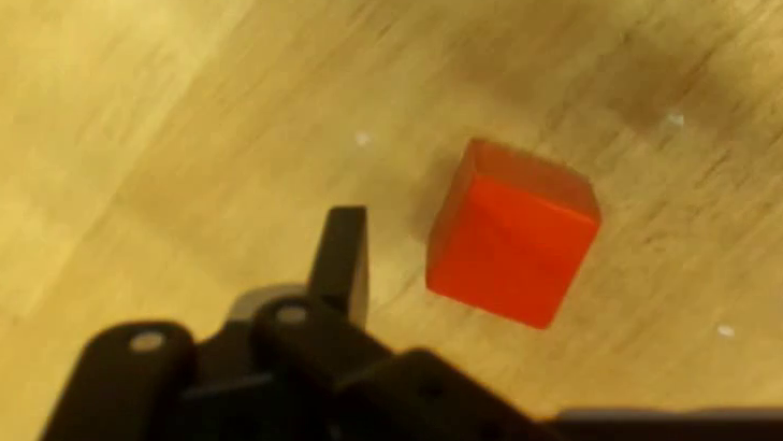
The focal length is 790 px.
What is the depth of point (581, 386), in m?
0.256
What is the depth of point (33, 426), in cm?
26.8
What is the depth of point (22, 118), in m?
0.226
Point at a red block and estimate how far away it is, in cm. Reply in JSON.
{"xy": [516, 224], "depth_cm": 20.3}
